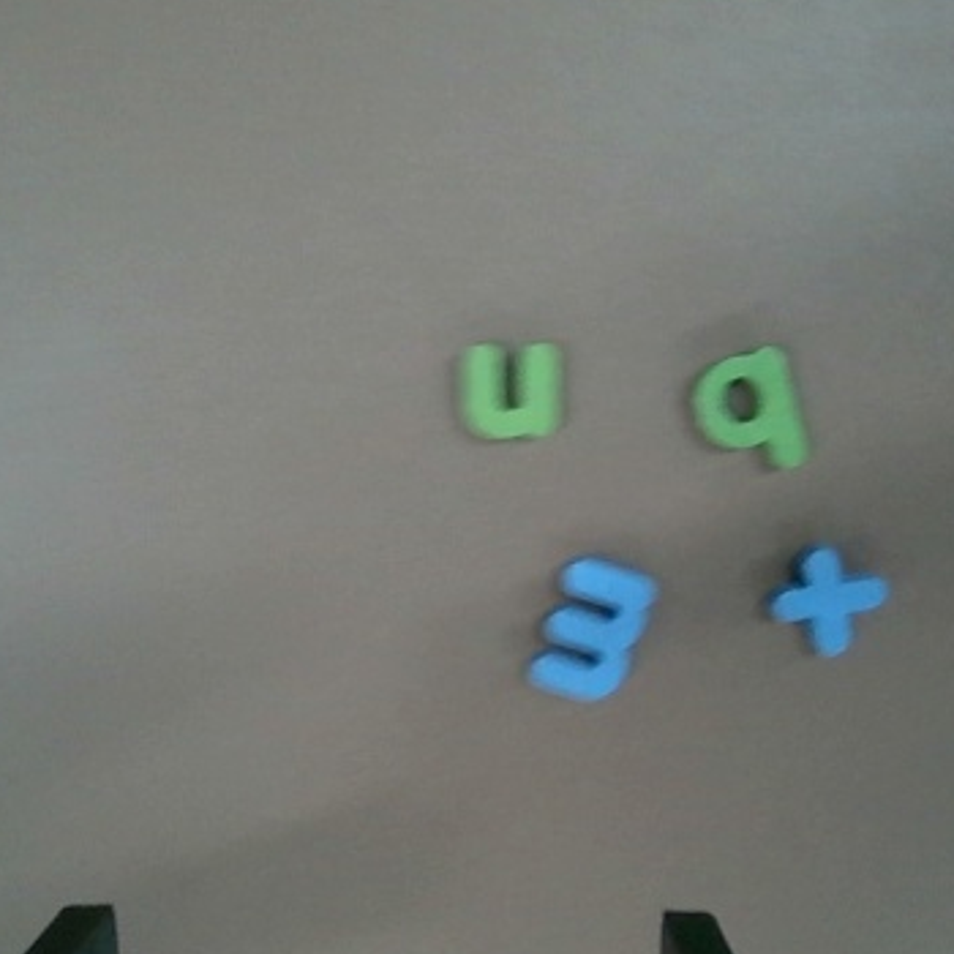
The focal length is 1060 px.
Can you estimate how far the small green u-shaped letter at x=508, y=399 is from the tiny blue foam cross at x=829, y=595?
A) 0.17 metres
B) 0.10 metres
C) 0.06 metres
B

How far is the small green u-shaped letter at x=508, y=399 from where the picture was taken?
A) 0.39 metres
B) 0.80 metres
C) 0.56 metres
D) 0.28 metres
D

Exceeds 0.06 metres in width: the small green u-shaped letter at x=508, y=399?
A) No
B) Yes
A

